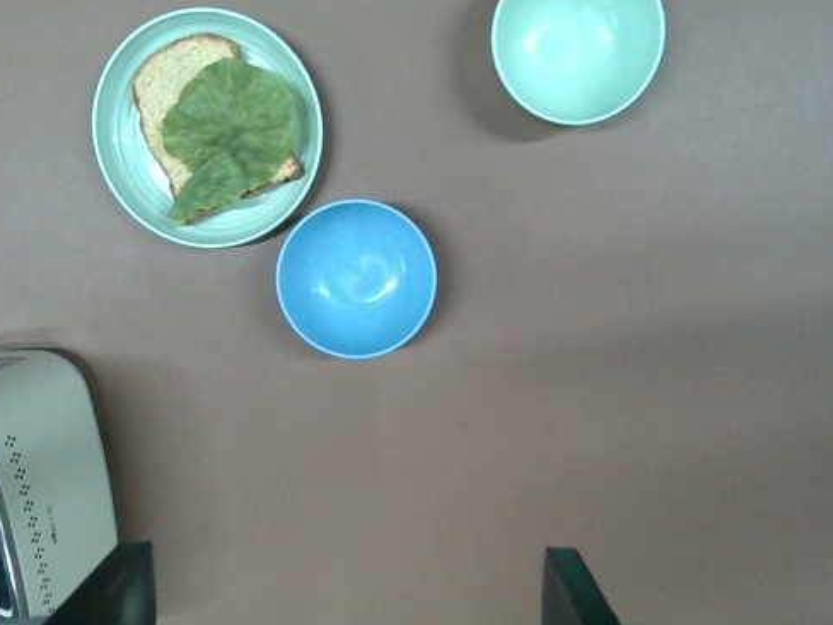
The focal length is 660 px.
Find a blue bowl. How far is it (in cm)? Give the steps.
Location: (355, 277)
Edges: (275, 280), (437, 280)
Span in pixels = 437 − 275 = 162 px
Real span ≈ 13.8 cm
Depth = focal length × real span ÷ span in pixels = 660 × 13.8 ÷ 162 = 56.2 cm
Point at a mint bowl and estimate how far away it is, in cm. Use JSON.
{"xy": [577, 33], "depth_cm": 55.4}
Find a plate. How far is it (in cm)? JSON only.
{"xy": [116, 87], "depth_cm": 56.8}
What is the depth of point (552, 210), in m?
0.594
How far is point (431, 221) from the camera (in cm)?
60.0
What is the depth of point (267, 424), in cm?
64.0
